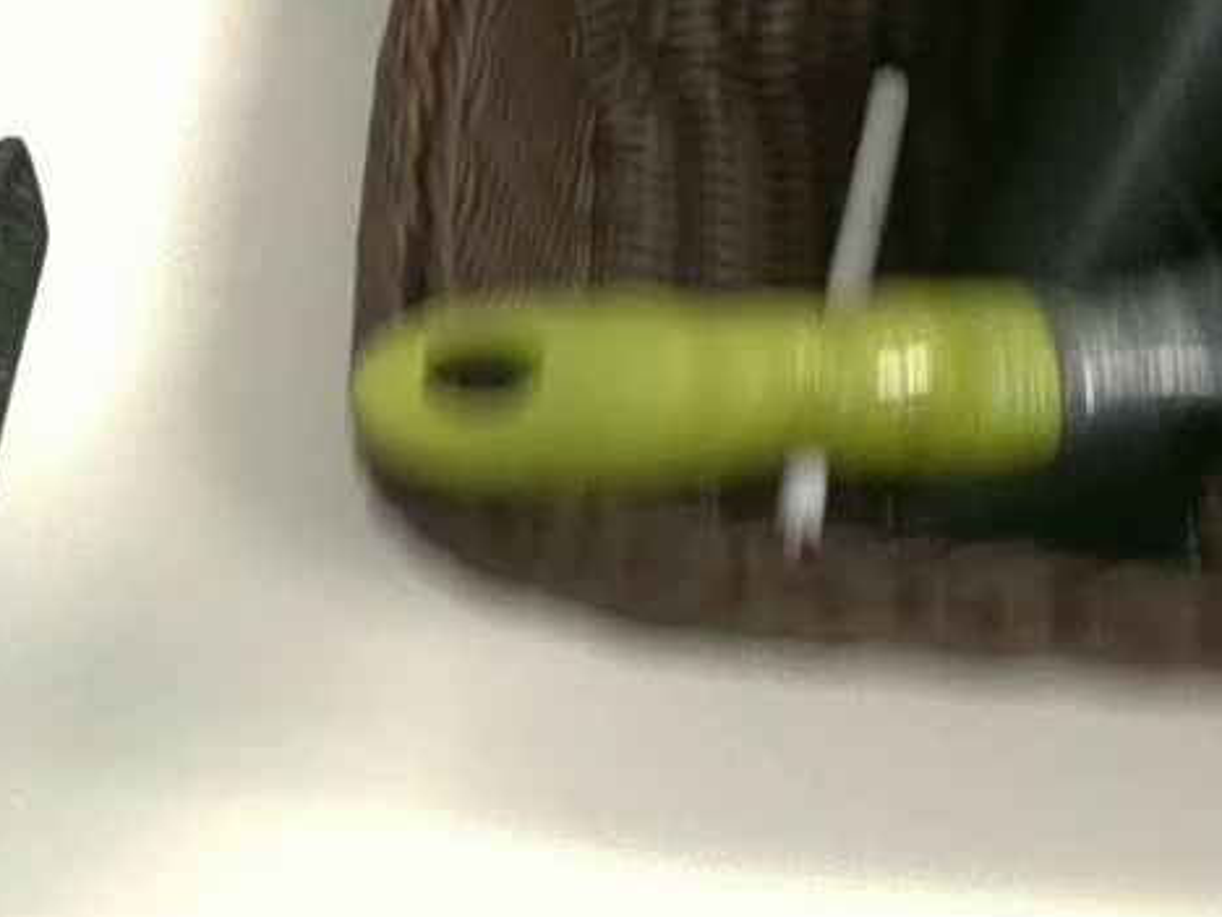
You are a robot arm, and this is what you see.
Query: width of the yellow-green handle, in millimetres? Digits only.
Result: 28
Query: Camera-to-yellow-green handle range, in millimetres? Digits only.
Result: 243
